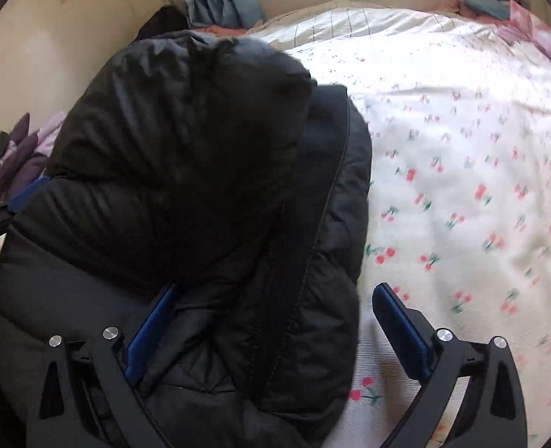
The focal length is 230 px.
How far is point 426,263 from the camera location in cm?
12.2

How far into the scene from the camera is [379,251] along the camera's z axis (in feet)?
0.452

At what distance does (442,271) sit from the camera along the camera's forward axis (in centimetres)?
11.2

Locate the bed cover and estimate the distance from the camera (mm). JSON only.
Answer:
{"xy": [467, 163], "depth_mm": 140}

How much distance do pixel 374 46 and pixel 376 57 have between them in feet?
0.281

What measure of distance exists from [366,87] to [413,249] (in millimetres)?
255

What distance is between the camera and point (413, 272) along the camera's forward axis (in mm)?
122

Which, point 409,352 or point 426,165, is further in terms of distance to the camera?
point 426,165

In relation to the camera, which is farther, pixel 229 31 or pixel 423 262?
pixel 229 31

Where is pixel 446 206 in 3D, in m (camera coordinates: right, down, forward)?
(0.122, -0.012, 0.132)

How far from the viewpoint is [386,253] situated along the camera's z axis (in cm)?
13.5

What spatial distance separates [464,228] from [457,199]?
28 mm

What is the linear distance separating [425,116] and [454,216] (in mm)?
149

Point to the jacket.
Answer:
(188, 185)

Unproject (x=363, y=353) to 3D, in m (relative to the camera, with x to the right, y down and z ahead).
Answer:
(0.046, 0.068, 0.101)

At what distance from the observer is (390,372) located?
0.302 feet

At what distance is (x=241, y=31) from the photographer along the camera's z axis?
0.765 metres

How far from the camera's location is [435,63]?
0.270 meters

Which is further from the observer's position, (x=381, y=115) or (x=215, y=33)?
(x=215, y=33)
